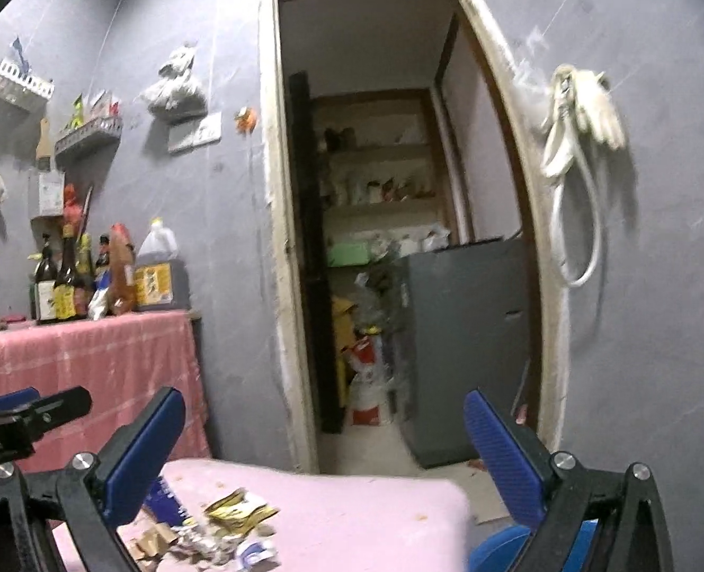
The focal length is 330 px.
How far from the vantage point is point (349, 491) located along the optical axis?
1.159ft

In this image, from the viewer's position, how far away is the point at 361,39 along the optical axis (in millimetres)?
1481

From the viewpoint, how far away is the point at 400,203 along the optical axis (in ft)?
6.719

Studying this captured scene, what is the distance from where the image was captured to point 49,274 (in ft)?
1.956

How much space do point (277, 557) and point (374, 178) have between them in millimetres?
2116

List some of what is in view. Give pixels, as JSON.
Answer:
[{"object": "blue bucket", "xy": [501, 560]}]

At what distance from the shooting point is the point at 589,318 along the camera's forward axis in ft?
2.352

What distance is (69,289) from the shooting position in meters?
0.588

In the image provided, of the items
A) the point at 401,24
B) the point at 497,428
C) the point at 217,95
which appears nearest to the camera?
the point at 497,428

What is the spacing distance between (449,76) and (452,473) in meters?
2.064

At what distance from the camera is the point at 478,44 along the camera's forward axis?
81.7cm

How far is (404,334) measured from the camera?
49.81 inches

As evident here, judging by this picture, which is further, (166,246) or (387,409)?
(387,409)

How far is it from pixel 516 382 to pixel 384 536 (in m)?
1.055

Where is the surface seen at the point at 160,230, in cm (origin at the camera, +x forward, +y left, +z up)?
(72.2, 48.7, 14.9)

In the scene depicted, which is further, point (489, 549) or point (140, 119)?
point (140, 119)

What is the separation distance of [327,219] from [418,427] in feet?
4.624

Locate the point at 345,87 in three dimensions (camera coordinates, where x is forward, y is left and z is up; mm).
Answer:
(1981, 18, 1391)
